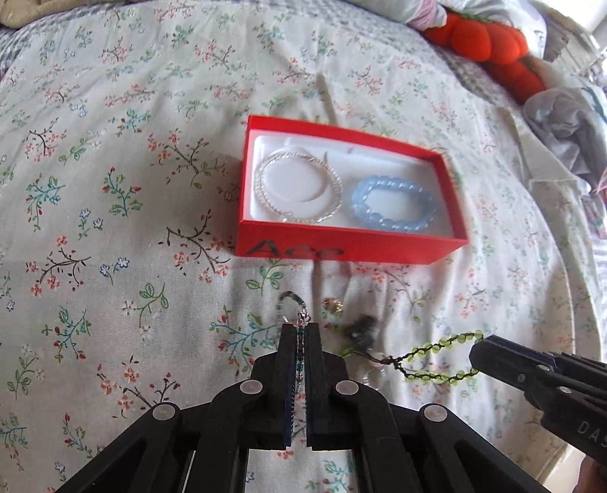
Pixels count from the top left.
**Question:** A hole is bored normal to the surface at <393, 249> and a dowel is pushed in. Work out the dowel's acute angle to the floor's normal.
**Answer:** 89 deg

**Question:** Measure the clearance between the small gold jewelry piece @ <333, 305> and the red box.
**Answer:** 2.9 centimetres

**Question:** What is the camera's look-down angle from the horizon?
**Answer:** 61 deg

